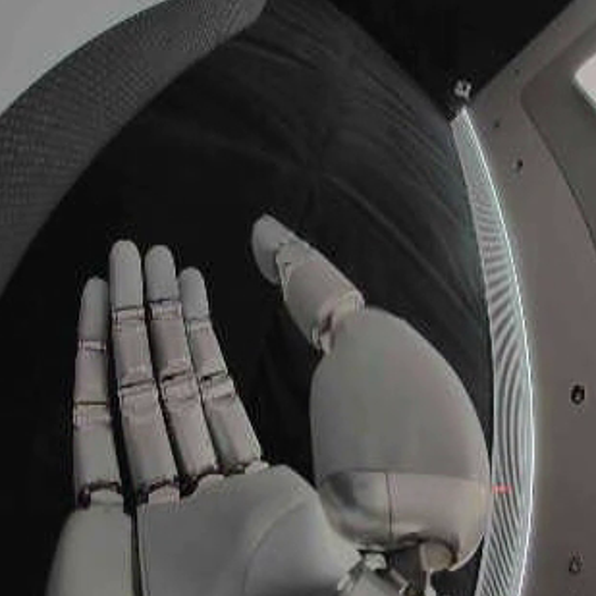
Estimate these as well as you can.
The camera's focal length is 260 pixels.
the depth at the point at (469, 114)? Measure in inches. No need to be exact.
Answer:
Approximately 68 in
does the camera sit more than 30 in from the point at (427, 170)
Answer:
Yes
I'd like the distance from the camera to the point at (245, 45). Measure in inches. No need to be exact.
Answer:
Approximately 36 in
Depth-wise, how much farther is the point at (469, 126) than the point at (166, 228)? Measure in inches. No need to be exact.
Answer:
Approximately 45 in
